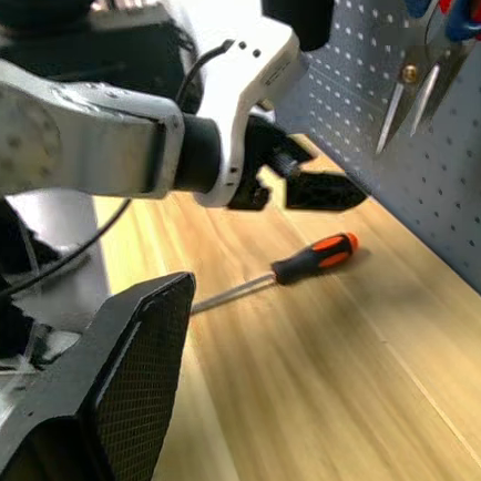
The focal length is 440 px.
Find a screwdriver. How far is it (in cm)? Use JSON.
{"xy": [335, 249], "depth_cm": 40.2}
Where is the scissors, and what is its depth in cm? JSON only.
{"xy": [431, 67], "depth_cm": 26.6}
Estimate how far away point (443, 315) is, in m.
0.364
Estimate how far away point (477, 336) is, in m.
0.346
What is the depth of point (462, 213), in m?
0.380
